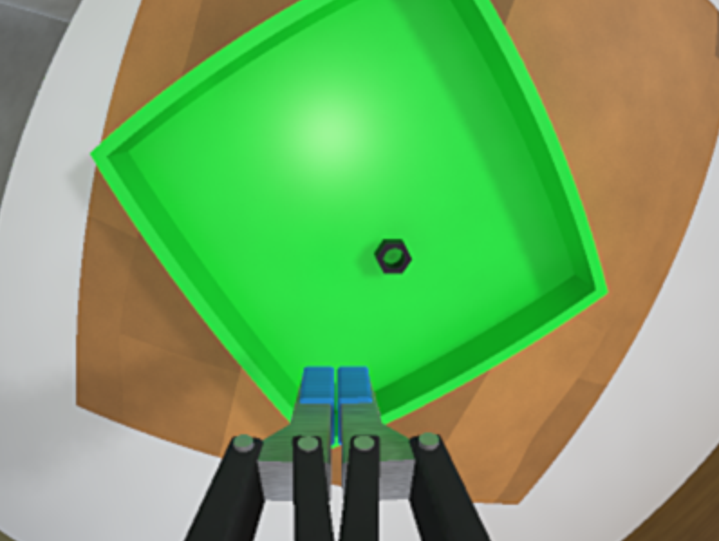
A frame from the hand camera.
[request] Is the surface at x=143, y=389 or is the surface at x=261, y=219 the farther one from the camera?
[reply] The surface at x=143, y=389 is deeper.
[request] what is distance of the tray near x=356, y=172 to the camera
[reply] The camera is 6.1 inches from the tray near x=356, y=172.
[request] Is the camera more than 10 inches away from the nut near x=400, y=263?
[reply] no
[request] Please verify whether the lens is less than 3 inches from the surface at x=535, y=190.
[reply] no
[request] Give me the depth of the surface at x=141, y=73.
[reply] 5.3 inches from the camera.
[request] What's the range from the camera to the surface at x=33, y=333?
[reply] About 6.8 inches.
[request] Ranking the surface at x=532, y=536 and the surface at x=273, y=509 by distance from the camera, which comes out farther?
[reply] The surface at x=532, y=536, I'd say.
